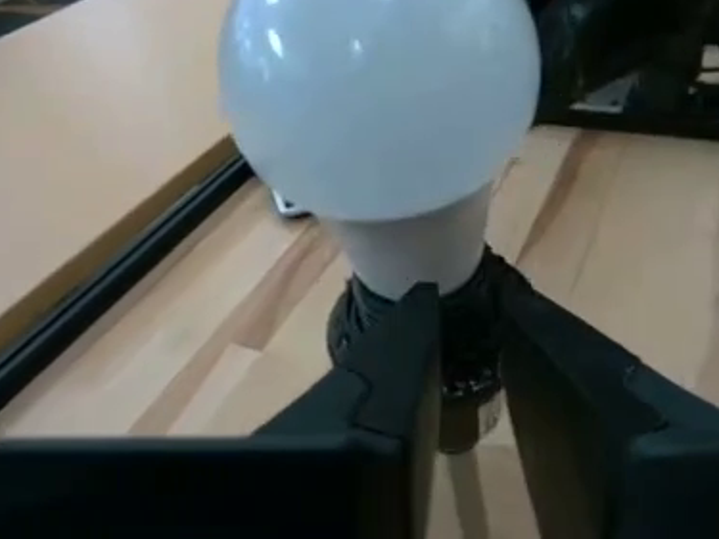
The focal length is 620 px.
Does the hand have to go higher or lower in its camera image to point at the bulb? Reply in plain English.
From the wrist cam's viewpoint, getting the tool on the bulb means going up.
